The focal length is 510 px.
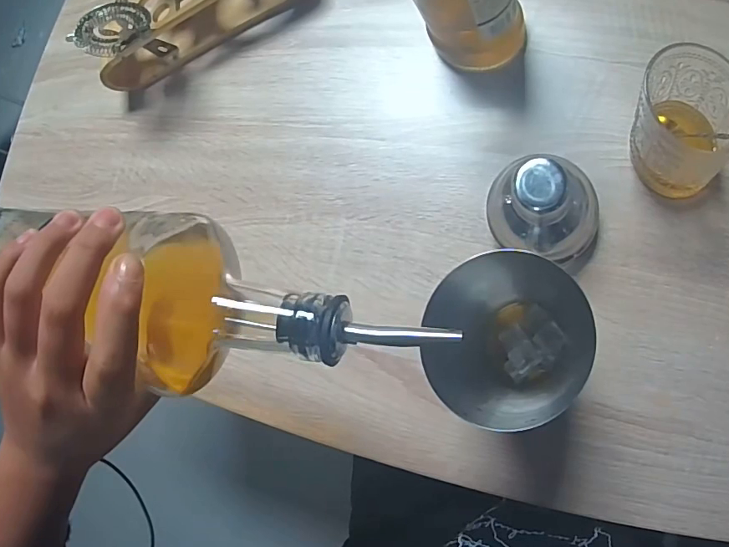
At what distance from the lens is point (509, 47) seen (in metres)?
0.39

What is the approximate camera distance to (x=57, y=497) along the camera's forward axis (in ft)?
0.79

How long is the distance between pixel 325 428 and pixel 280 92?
320 millimetres

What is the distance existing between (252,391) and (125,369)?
266 millimetres

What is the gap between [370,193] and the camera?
433 mm

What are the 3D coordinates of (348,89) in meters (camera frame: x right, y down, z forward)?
(-0.013, -0.170, 0.455)

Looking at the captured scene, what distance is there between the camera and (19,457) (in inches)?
8.89

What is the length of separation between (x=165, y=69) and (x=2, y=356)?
438 millimetres

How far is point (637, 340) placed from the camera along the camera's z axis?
342 mm

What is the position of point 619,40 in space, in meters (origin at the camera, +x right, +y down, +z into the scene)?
(0.223, -0.196, 0.367)

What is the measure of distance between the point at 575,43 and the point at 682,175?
0.16 metres

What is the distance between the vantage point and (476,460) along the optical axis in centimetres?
37.2

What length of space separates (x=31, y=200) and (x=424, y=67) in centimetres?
54.2

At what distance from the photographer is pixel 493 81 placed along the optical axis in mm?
410

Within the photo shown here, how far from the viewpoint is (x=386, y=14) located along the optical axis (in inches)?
17.91

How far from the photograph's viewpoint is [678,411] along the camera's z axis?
1.051ft

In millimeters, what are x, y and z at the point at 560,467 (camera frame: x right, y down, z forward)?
(151, 143, 347)
